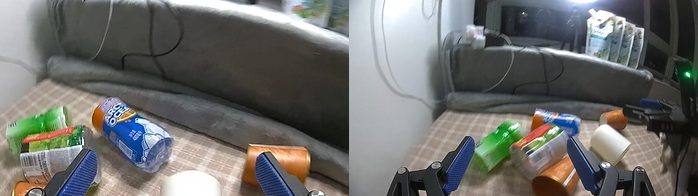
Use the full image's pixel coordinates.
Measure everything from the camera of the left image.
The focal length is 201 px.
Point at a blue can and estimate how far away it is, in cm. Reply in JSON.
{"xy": [134, 139], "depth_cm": 24.4}
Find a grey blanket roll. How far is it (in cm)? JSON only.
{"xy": [238, 92], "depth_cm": 31.5}
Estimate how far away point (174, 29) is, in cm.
30.8
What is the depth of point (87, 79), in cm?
41.5
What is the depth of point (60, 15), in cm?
42.1
